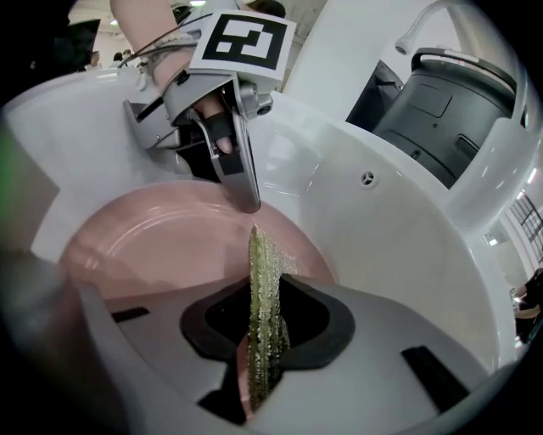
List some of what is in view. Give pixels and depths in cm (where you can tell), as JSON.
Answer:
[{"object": "scrubber", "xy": [264, 314]}, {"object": "plate", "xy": [152, 239], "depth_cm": 9.8}]

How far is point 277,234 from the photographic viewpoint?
0.522 feet

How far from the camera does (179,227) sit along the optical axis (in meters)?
0.118

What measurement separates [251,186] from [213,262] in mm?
87

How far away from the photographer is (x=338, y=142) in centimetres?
19.6

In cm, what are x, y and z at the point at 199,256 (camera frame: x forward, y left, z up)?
(11.7, 7.2, -4.5)

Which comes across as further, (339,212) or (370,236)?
(339,212)

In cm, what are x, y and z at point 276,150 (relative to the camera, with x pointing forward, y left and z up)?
(21.3, -1.0, 10.9)

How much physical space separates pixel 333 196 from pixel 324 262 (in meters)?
0.095

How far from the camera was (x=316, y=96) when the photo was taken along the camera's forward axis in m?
0.329

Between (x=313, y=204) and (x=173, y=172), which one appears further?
(x=313, y=204)

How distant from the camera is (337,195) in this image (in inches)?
6.66

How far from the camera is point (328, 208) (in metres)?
0.177

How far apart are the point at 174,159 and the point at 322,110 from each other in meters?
0.478

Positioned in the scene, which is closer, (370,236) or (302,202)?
(370,236)

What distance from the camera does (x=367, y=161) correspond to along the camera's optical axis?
136 mm

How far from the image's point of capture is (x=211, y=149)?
0.098 m

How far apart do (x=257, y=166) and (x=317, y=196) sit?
0.386 ft
